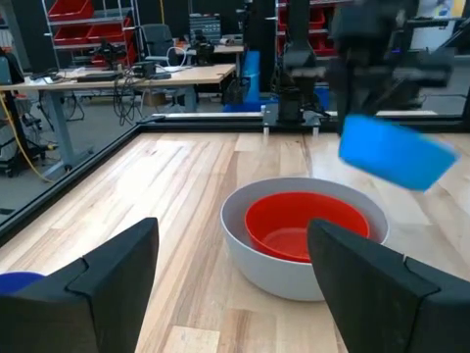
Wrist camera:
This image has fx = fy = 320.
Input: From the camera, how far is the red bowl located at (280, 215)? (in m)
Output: 0.376 meters.
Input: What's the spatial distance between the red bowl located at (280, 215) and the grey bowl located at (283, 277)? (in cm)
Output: 12.0 centimeters.
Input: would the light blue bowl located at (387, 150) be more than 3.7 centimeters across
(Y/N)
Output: Y.
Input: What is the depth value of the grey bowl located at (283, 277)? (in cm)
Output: 26.6 centimeters.
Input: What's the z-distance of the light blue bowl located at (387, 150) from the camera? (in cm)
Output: 28.8 centimeters.
